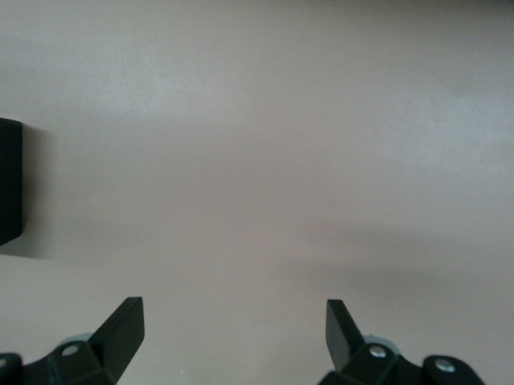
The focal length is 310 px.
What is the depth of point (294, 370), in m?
0.63
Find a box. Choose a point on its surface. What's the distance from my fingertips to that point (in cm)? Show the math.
Where the fingertips would meet: at (238, 306), depth ≈ 16.4 cm
Box: at (10, 180), depth ≈ 55.3 cm
Ahead = object depth − fingertip depth = 55.3 − 16.4 = 38.9 cm
Right of the fingertips ≈ -43.5 cm
Down from the fingertips ≈ -8.4 cm
Straight-line distance = √(ahead² + right² + down²) = √(38.9² + (-43.5)² + (-8.4)²) = 59.0 cm
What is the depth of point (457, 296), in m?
0.59
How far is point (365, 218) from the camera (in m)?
0.57
